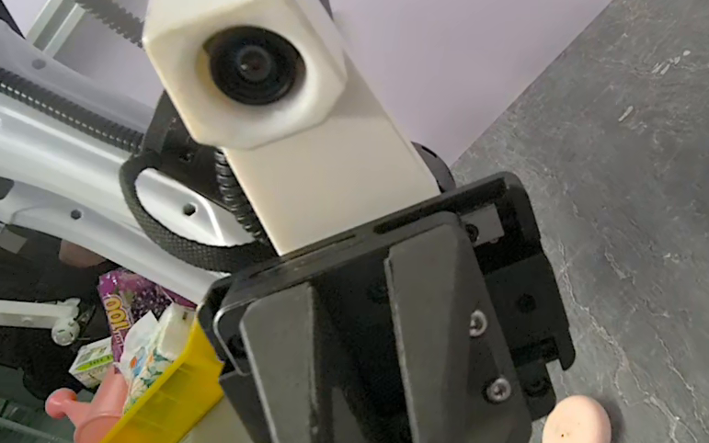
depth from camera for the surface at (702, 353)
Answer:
34 cm
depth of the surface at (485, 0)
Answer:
67 cm
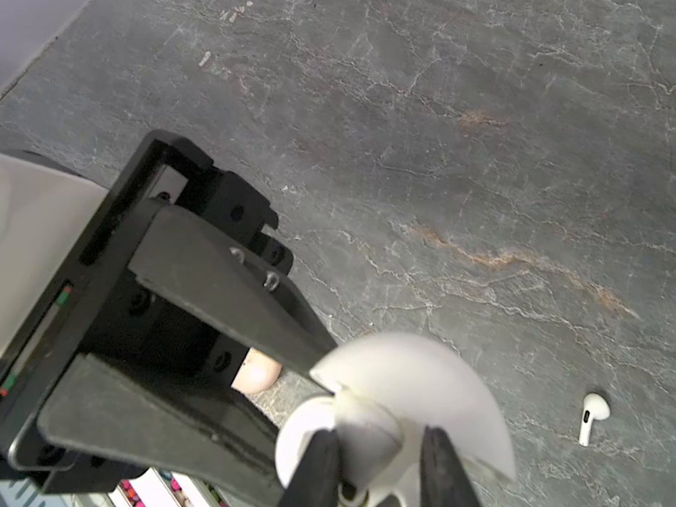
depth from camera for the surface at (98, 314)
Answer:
13 cm
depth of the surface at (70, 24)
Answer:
53 cm
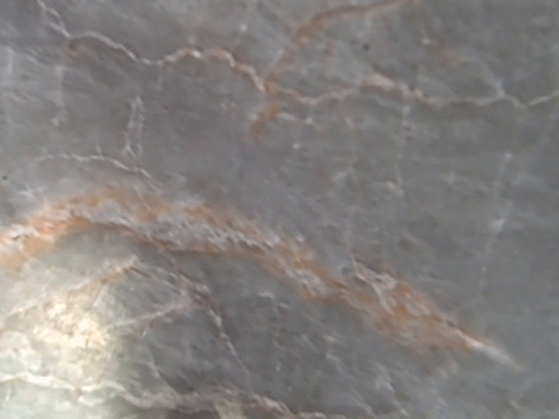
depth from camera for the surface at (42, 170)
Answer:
9 cm
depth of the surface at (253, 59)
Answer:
9 cm
